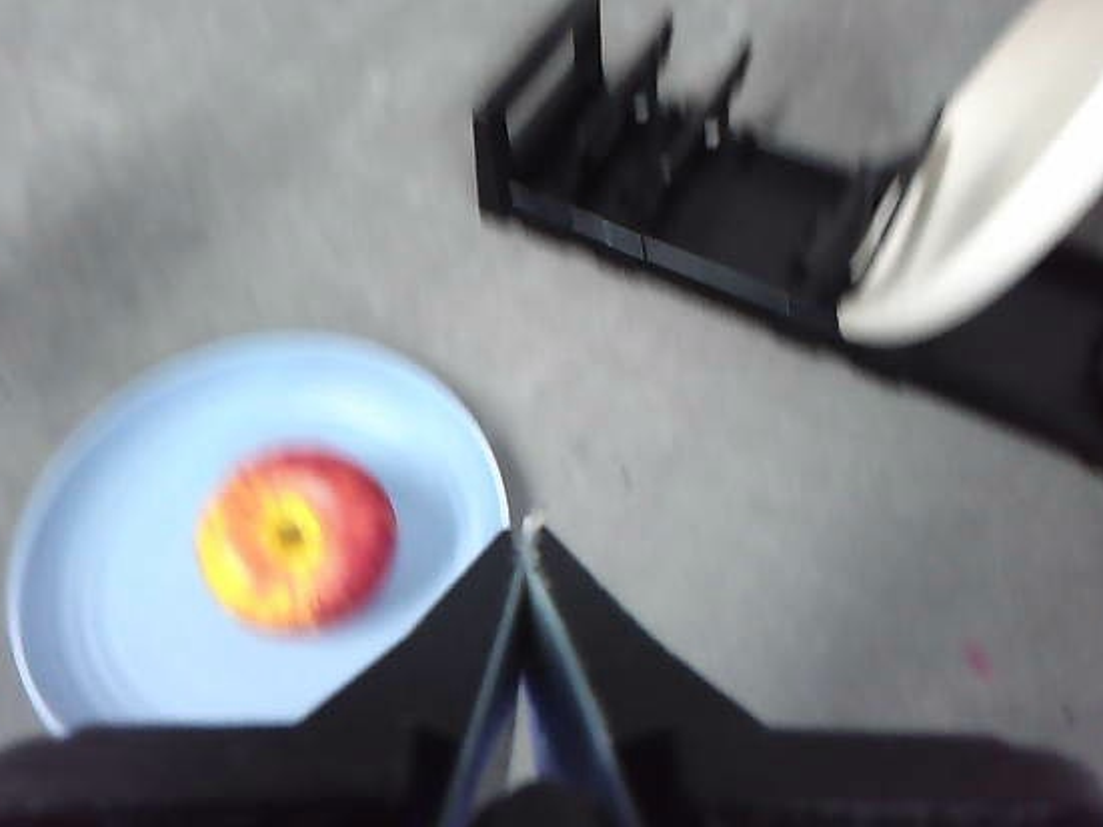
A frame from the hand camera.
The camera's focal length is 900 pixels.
### What's the actual width across the apple at x=297, y=539?
Close to 69 millimeters.

### How far back from the lens is the blue plate at x=123, y=635?
Close to 370 millimeters.

### i need the depth for the apple at x=297, y=539
Roughly 333 millimeters from the viewpoint.

